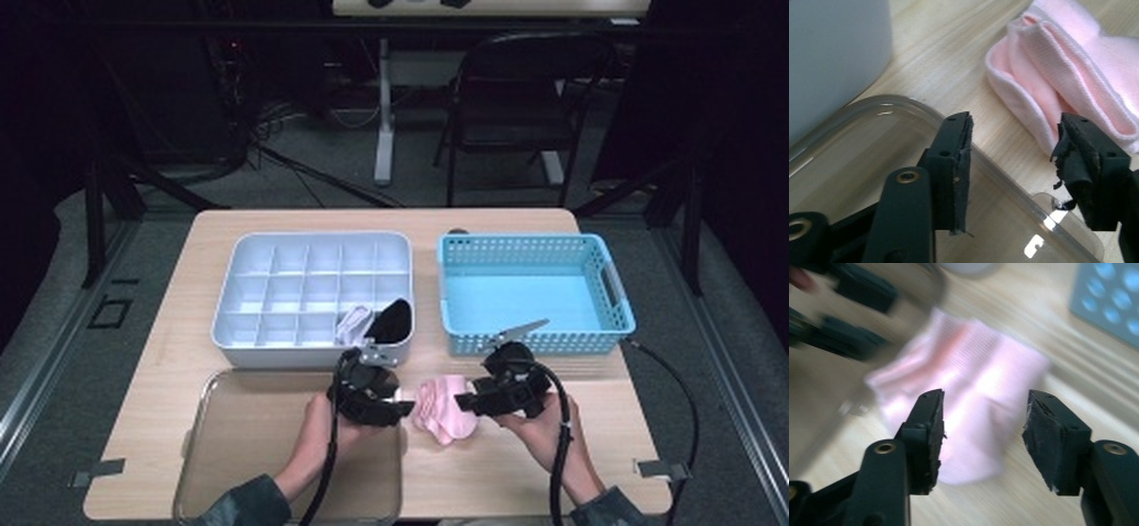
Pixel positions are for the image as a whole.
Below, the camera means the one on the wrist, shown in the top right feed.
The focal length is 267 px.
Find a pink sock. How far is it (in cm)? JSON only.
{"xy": [1080, 77], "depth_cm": 12.5}
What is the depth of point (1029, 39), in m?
0.131
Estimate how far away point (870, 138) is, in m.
0.131
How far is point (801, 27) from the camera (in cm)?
7.8
